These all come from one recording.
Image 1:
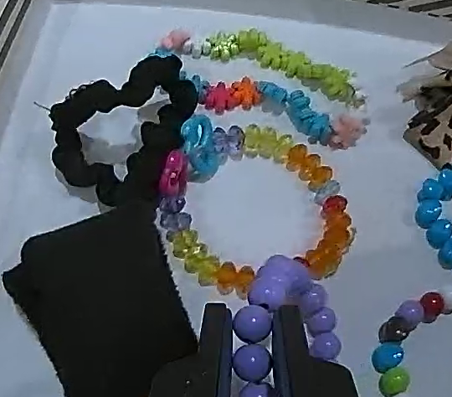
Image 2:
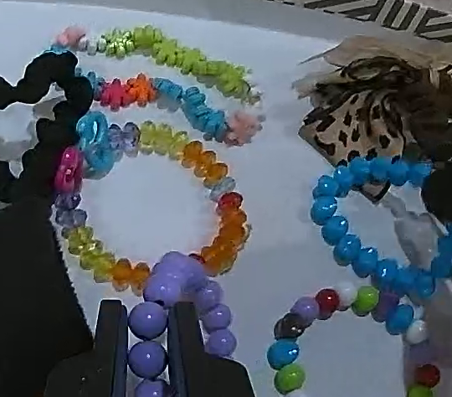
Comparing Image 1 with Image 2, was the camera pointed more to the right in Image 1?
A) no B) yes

A)

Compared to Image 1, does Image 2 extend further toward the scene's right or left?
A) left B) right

B)

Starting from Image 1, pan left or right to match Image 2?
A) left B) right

B)

